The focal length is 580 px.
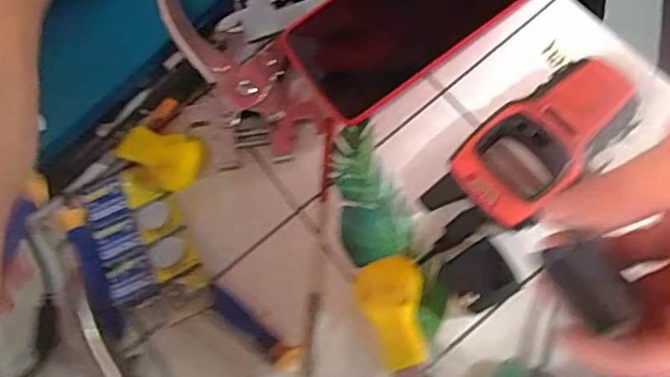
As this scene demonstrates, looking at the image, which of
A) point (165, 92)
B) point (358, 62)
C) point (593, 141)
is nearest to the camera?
point (593, 141)

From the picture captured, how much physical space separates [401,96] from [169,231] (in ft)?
0.556

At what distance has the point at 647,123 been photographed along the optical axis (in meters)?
0.332

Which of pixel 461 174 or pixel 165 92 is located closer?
pixel 461 174

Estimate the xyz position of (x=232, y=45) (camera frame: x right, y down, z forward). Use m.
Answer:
(-0.071, -0.100, 0.405)

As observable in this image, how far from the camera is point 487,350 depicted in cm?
32.1

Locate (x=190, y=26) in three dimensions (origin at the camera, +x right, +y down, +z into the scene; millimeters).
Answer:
(-97, -110, 391)

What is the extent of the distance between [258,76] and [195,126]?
5.1 centimetres

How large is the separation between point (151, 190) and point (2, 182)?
0.483ft

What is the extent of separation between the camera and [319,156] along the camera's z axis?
376mm

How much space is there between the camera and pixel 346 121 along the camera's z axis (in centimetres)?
36.9

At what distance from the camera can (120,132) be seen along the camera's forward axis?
15.21 inches

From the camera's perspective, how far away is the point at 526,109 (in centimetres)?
33.2

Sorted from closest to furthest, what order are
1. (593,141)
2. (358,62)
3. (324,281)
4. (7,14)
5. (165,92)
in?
(7,14), (593,141), (324,281), (165,92), (358,62)

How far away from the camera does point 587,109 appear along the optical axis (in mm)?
321

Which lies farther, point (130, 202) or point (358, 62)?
point (358, 62)

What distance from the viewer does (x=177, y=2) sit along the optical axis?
390 millimetres

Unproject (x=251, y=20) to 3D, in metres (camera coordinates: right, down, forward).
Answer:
(-0.056, -0.114, 0.389)

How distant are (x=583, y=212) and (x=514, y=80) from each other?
7.46 inches

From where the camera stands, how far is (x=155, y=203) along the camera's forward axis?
0.384m

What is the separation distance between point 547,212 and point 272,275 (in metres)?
0.202

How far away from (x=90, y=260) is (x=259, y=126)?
0.131 meters

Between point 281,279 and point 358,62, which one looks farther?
point 358,62
